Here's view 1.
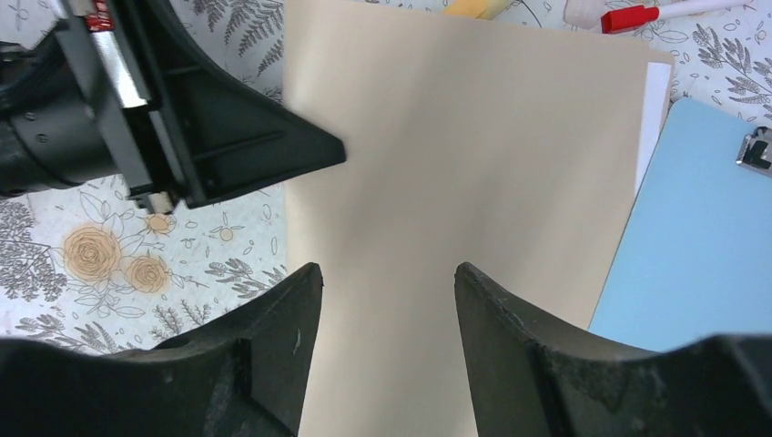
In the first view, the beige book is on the right.
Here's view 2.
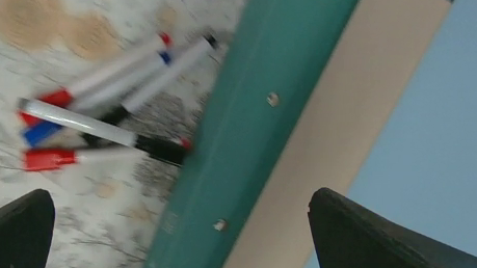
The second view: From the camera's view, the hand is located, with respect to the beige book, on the left.
